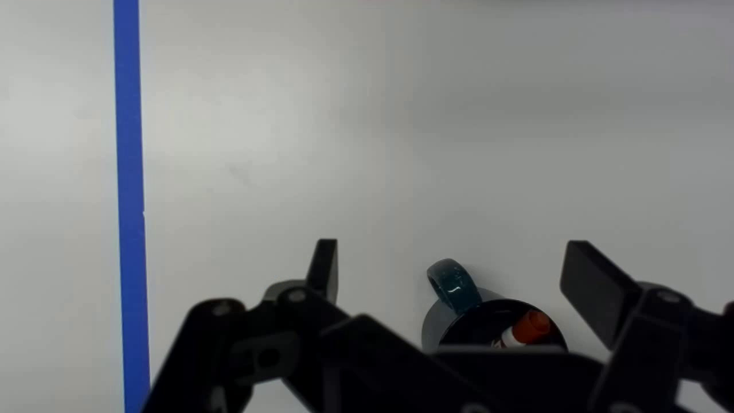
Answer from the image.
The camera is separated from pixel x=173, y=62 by 40 centimetres.
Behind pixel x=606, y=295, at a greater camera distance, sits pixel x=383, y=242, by 27 centimetres.
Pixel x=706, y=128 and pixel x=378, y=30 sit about 34 centimetres from each other.
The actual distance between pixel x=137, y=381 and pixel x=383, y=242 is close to 26 centimetres.
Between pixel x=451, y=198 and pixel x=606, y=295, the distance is 28 centimetres.
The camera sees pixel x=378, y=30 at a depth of 41 centimetres.
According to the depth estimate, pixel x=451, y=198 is 41 centimetres from the camera.
